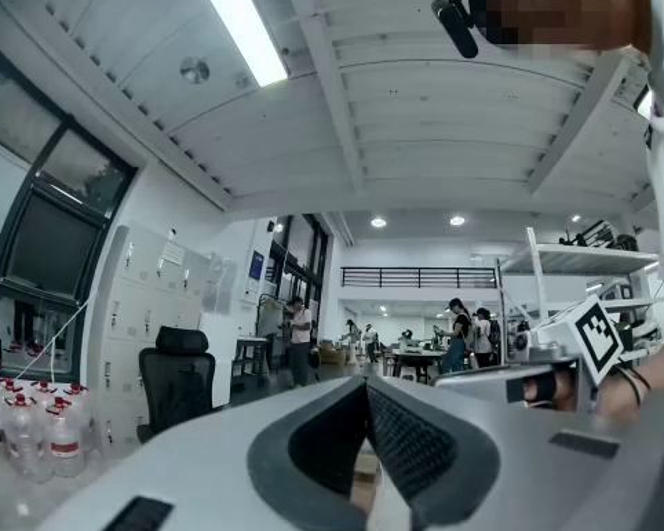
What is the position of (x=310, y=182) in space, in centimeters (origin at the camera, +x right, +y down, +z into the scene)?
(-26.9, -100.0, 245.1)

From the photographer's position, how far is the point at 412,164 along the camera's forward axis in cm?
193.2

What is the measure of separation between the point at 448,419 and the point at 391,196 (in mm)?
2268

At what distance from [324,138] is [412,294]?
167.43 inches

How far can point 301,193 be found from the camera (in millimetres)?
2498

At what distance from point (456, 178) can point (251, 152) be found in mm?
2223

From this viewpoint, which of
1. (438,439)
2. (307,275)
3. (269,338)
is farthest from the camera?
(307,275)

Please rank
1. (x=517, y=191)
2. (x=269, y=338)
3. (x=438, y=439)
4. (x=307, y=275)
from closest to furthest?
1. (x=438, y=439)
2. (x=517, y=191)
3. (x=269, y=338)
4. (x=307, y=275)

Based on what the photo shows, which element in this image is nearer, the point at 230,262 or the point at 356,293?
the point at 230,262

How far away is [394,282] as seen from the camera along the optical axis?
5137mm

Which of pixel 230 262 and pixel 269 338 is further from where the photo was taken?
pixel 269 338

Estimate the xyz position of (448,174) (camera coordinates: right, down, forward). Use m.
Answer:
(1.220, -0.998, 1.933)

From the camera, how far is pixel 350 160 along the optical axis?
5.872 ft

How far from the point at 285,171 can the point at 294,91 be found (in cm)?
99.7

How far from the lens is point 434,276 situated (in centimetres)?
496.2

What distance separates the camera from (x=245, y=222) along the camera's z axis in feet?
10.87

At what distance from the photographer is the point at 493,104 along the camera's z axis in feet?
3.59

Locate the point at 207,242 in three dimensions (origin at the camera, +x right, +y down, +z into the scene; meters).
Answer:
(-1.646, -0.318, 2.587)

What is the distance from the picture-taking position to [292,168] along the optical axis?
224.3 cm

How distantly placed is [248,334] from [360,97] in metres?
3.46

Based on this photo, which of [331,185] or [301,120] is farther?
[331,185]

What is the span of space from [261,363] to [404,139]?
11.323 feet

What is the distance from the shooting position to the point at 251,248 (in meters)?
3.42
